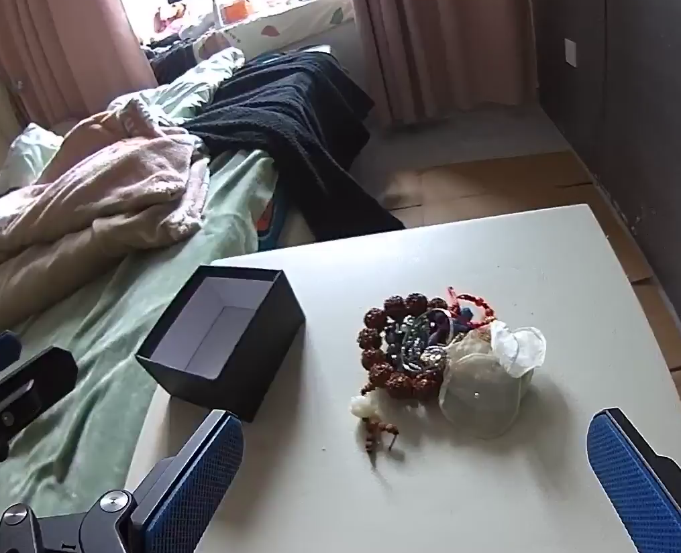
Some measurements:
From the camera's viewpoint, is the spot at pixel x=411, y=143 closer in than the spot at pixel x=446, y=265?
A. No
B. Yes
A.
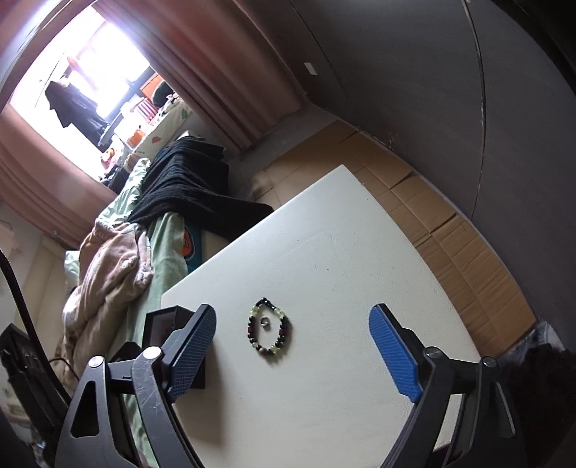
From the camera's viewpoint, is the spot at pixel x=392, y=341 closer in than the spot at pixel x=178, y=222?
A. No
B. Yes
B.
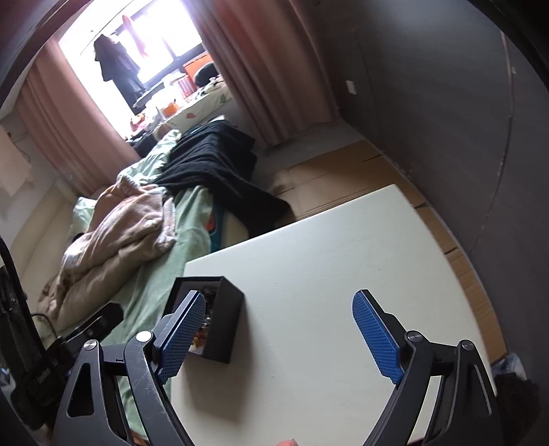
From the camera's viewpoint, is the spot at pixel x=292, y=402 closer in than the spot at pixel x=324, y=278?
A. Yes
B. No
A.
